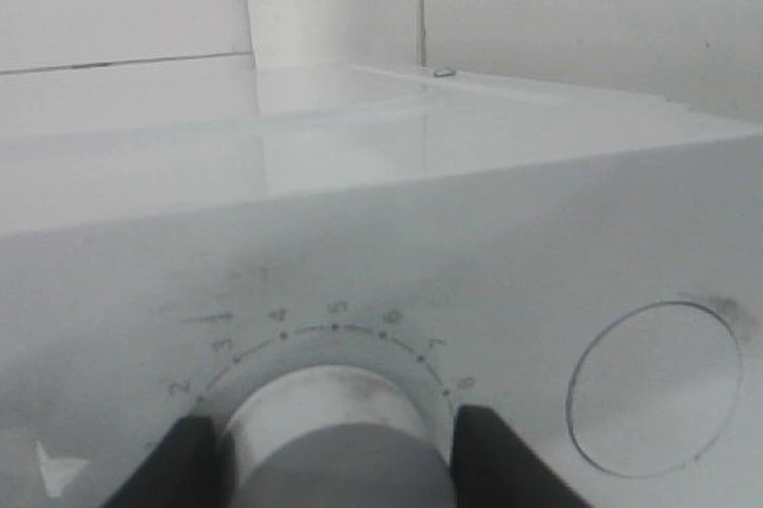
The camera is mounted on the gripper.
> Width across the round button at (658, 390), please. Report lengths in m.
0.035 meters
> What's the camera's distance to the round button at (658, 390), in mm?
139 millimeters
